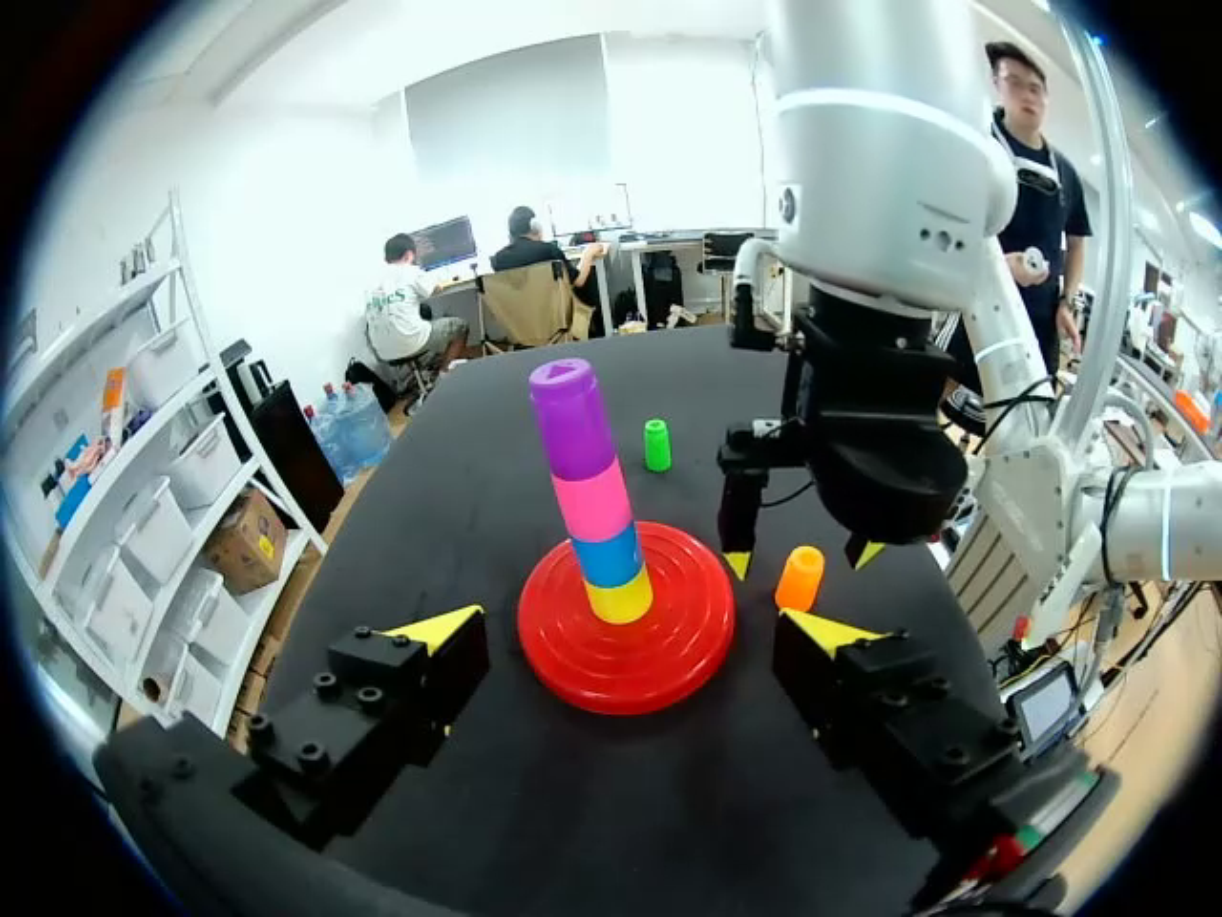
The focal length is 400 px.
### With the gripper opened to 0.58 inches, will the purple cylinder at column 566, row 400 fit between the fingers? True or false?
false

### I'd like the real length of the purple cylinder at column 566, row 400, please.
2.4 inches

